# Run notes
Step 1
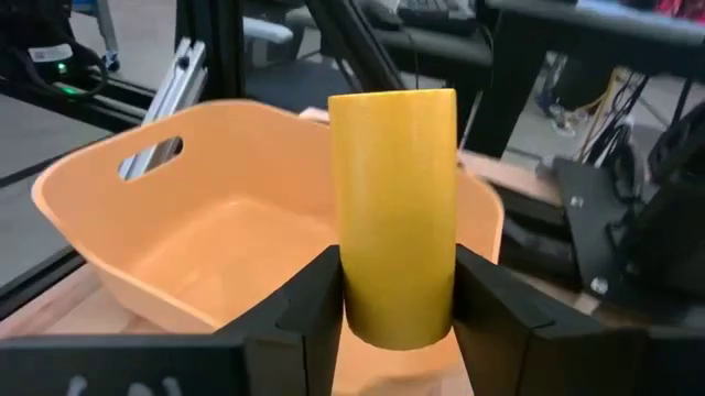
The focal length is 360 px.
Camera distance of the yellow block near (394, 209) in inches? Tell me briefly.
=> Roughly 3.2 in from the viewpoint.
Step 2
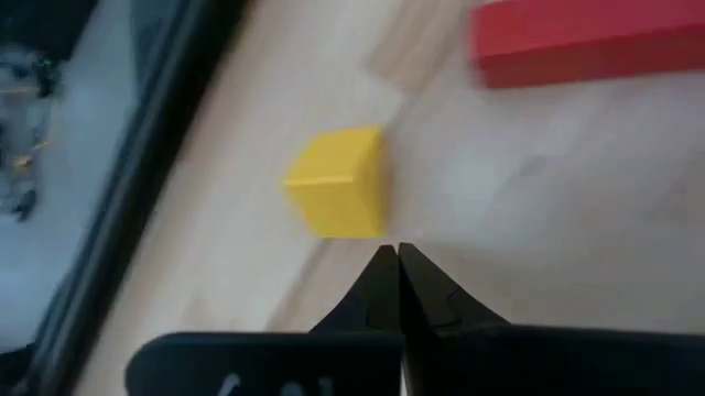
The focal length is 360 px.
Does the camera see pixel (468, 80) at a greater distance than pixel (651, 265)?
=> yes
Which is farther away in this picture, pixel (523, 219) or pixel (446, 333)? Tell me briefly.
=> Pixel (523, 219), it's more distant.
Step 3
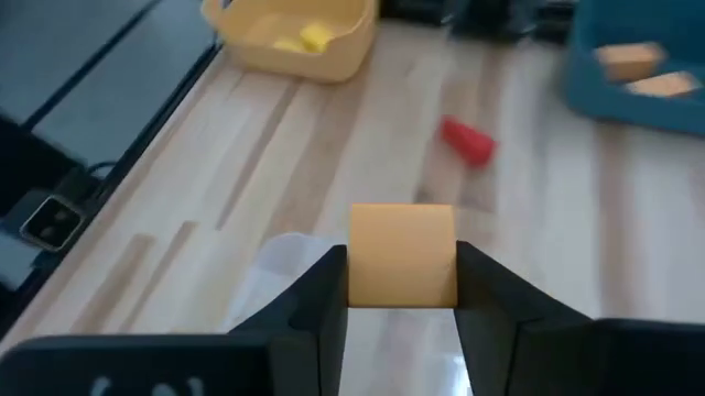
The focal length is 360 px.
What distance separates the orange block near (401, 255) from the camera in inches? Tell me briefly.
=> It's roughly 3.8 in from the lens.
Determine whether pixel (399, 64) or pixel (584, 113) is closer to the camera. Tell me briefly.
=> It looks like pixel (584, 113) is nearer.
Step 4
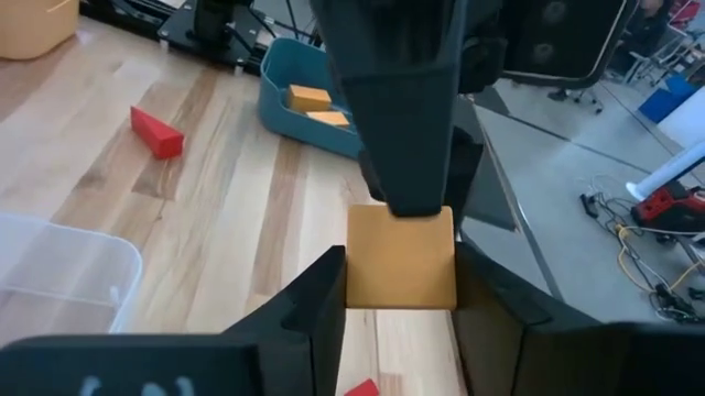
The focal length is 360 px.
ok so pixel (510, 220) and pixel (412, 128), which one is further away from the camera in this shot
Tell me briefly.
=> It would be pixel (510, 220).
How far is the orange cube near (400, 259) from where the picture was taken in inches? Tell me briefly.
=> About 4.0 in from the camera.
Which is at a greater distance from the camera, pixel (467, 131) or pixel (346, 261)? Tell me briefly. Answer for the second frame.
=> The farther one is pixel (346, 261).
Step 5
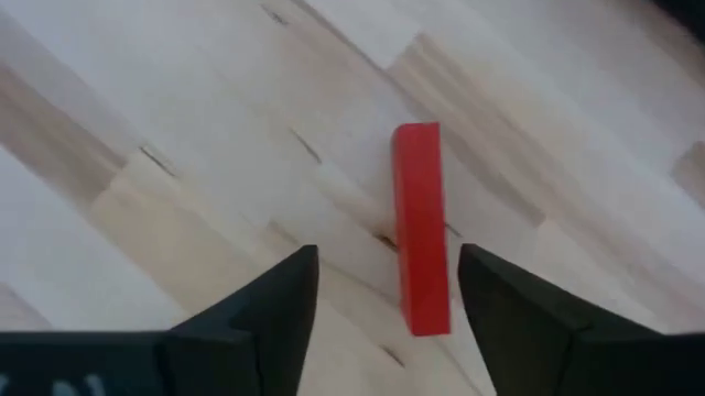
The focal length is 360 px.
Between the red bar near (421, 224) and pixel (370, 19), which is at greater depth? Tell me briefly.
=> Pixel (370, 19) sits farther back.
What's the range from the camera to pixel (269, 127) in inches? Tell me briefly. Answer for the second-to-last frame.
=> The depth is 19.2 in.
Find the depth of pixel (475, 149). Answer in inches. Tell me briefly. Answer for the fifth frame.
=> About 5.9 in.
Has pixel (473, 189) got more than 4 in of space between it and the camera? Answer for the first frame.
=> yes
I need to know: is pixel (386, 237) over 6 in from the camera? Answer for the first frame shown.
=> no
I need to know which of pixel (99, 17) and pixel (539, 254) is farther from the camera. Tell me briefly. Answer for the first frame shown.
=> Pixel (99, 17) is further.
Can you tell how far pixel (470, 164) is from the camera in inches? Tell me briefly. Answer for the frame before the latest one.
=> Approximately 6.9 in.
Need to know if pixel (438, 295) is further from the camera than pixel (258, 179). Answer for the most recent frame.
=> no
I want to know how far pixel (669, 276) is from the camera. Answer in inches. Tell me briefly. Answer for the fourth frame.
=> Approximately 94.3 in.
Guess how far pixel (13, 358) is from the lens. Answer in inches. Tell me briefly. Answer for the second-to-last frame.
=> It's about 1.4 in away.
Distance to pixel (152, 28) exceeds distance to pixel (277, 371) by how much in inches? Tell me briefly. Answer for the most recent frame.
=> Pixel (152, 28) is 3.3 in farther back.
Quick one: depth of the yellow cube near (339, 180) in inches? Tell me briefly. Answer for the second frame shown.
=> About 4.8 in.
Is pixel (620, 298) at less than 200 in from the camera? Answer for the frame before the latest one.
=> yes
